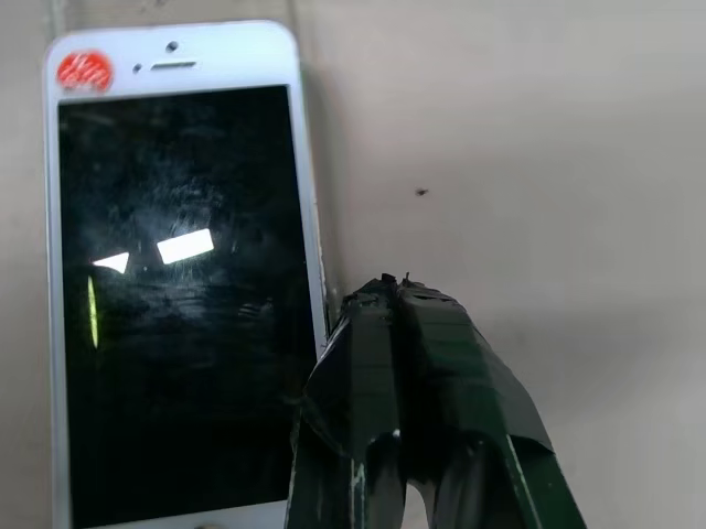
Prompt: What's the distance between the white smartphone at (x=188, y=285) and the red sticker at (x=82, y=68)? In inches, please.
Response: Around 2.2 inches.

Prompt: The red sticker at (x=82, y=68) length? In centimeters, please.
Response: 1.2 centimeters.

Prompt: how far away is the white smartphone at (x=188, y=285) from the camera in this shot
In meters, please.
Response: The depth is 0.097 meters.

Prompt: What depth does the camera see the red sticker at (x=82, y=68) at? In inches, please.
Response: 3.9 inches.

